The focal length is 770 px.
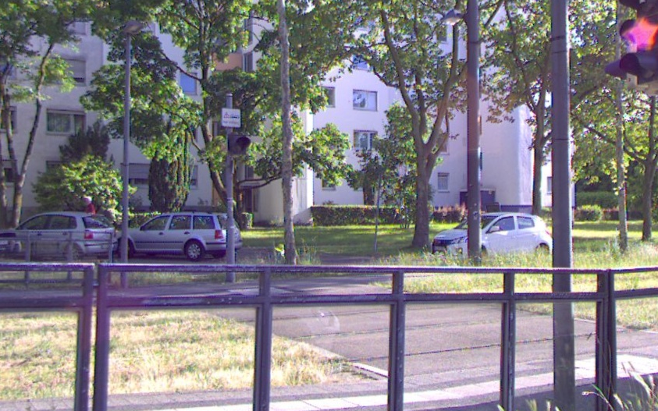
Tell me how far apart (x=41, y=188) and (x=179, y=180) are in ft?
24.0

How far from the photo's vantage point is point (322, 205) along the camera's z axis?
4657 cm

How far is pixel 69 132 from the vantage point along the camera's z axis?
42.0 m

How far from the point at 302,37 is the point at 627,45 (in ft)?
59.6

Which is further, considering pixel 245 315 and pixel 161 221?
pixel 161 221

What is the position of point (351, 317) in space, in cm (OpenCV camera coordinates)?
(28, 134, 952)

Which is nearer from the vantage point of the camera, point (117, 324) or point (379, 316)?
point (117, 324)

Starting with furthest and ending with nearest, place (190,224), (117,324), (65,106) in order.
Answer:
(65,106) > (190,224) > (117,324)

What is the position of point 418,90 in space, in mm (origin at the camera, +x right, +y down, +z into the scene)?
(3449, -4225, 29486)

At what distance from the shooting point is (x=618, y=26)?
6399mm

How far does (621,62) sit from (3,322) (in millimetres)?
7176

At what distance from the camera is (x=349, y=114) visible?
177 feet

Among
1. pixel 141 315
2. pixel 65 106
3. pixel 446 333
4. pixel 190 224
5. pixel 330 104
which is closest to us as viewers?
pixel 446 333

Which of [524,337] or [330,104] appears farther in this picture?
[330,104]

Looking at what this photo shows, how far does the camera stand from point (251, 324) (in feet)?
29.4

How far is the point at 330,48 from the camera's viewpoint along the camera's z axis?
26.6 meters

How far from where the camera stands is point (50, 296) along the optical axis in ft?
36.9

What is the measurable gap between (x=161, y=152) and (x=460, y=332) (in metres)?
34.9

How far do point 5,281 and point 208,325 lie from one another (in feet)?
19.2

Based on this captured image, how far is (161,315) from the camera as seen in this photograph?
31.6ft

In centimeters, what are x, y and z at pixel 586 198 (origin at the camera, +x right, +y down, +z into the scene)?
(2054, -53, 6131)

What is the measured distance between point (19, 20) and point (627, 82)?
32.1m

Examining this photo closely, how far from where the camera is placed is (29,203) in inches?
1637
